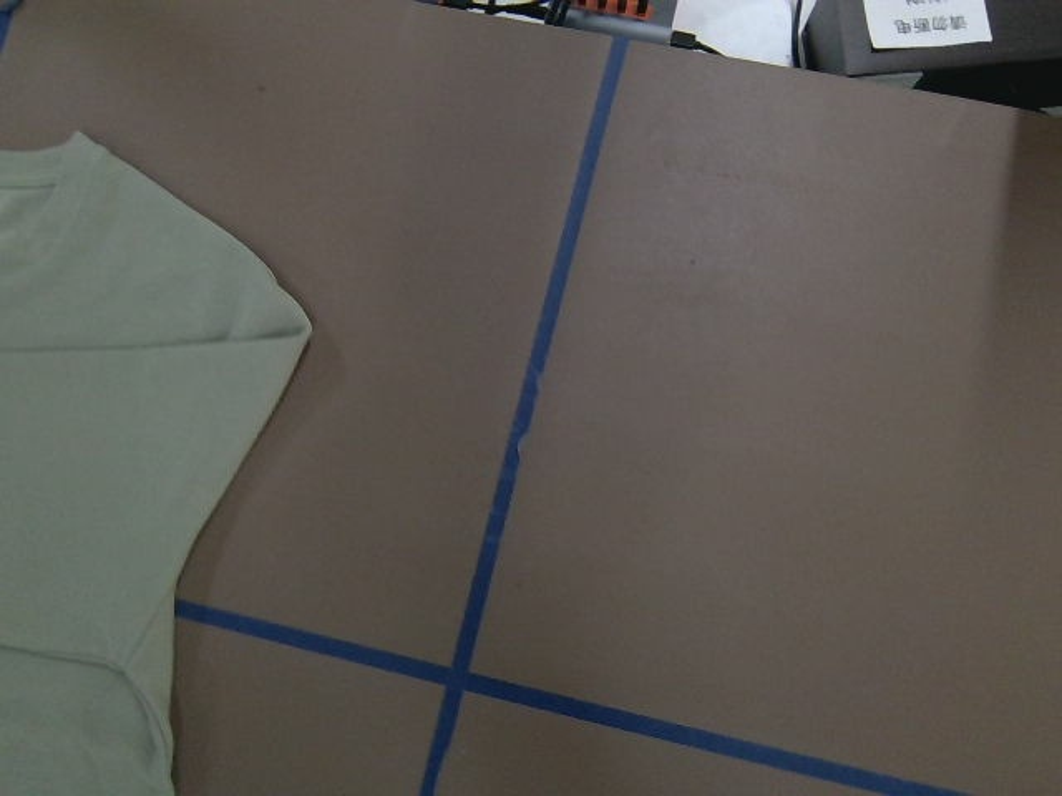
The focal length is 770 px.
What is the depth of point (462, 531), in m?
0.436
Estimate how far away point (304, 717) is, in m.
0.423
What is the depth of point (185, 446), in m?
0.448
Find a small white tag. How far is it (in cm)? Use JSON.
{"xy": [923, 29], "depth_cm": 51.3}
